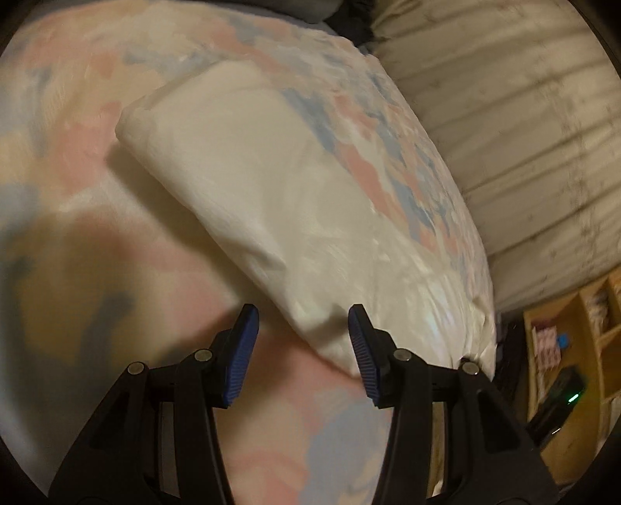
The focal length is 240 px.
By my estimate, the point at column 268, row 183 is 0.117 metres from the camera.
The nearer to the camera, of the point at column 501, row 234 and the point at column 185, row 91, is the point at column 185, row 91.
The estimated depth of the point at column 244, row 324 from the camera is 0.095 metres.
From the lens, the point at column 139, row 286 is about 0.081 metres away.
Relative to the camera, the point at column 222, row 117 sits at a depth of 0.104 metres.
The 3D distance between the point at column 185, row 91 and the point at column 139, row 286 comes to 0.094 metres.
Going straight from the point at column 501, row 234 to the point at column 244, row 324 covers 1.781 metres.
Measured from the camera, the point at column 215, row 167 is 0.096 metres away.
